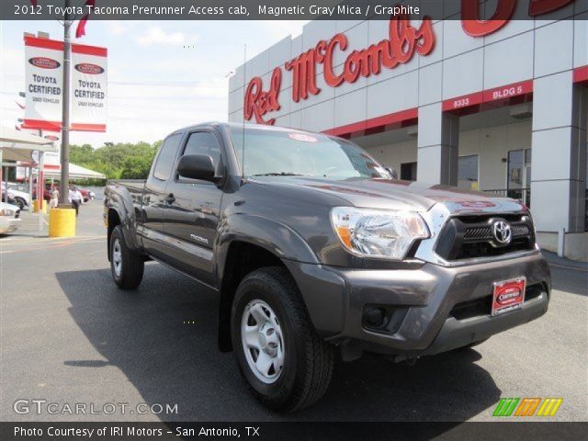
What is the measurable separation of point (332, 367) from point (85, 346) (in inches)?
96.0

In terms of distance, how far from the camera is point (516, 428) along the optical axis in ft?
8.93

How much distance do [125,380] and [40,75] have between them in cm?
1315

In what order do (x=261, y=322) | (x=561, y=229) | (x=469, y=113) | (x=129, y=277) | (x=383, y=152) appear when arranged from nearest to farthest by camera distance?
(x=261, y=322), (x=129, y=277), (x=561, y=229), (x=469, y=113), (x=383, y=152)

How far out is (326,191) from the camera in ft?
9.00

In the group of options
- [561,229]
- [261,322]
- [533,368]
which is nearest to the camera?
[261,322]

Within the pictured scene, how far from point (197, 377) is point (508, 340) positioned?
2800 millimetres

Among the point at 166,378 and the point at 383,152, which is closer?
the point at 166,378

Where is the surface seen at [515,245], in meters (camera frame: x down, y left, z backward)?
(0.16, -1.42, -2.94)

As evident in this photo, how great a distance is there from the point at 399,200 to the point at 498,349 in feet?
7.15

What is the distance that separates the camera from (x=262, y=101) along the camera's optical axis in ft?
73.0

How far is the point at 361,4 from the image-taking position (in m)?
16.5

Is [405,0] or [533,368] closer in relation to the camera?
[533,368]

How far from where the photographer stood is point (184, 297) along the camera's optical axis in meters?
5.67

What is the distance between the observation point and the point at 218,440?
2584 millimetres

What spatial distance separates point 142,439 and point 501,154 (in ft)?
52.9

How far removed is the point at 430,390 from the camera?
10.4ft

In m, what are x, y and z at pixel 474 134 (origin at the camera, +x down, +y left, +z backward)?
(-3.19, -6.71, -17.08)

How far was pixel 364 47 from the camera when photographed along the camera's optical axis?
16.2m

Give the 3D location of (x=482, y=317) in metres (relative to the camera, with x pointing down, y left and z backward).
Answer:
(0.54, -1.04, -2.54)

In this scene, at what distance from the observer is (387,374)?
3.46 meters

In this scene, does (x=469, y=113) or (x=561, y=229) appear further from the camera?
(x=469, y=113)

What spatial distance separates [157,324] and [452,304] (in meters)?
3.15
